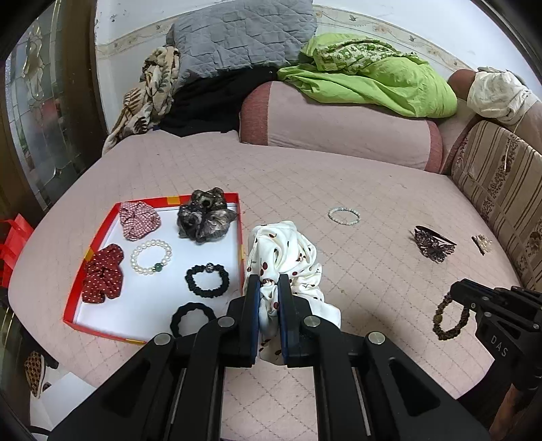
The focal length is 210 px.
Operator: which one is more distant the point at (333,100) or the point at (272,242)
[A] the point at (333,100) [B] the point at (272,242)
Robot: [A] the point at (333,100)
Operator: Find the depth of the point at (409,138).
[A] 57.7 centimetres [B] 84.2 centimetres
Robot: [A] 57.7 centimetres
Operator: distance camera the point at (158,117)
[A] 67.6 centimetres [B] 40.3 centimetres
Robot: [A] 67.6 centimetres
Operator: how far is it the point at (272,242) to the point at (158,117)
[A] 374.4 centimetres [B] 139.3 centimetres [C] 228.4 centimetres [D] 85.0 centimetres
Robot: [D] 85.0 centimetres
Operator: Please compute the straight-line distance between the point at (145,309) and the point at (333,100).
[A] 70.7 centimetres [B] 7.7 centimetres [C] 16.2 centimetres [D] 33.8 centimetres
Robot: [A] 70.7 centimetres
Operator: Along the viewing direction, how far away is the point at (145,309)?
[A] 21.9 centimetres [B] 13.6 centimetres [C] 35.4 centimetres [D] 8.4 centimetres
Robot: [A] 21.9 centimetres
